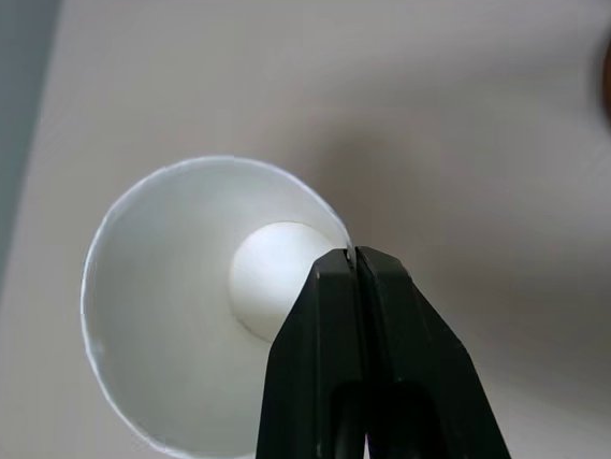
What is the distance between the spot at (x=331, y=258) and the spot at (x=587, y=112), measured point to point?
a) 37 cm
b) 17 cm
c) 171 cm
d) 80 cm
b)
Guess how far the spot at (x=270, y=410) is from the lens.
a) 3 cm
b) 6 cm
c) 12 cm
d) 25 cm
b)
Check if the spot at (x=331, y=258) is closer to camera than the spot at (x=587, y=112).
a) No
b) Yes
b)
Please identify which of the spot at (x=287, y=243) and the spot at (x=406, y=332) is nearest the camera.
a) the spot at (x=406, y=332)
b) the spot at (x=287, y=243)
a)
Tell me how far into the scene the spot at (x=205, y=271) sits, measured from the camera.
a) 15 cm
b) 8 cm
a)
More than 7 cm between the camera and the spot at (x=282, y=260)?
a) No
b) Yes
b)
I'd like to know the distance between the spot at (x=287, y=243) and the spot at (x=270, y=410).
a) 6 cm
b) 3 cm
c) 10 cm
c)
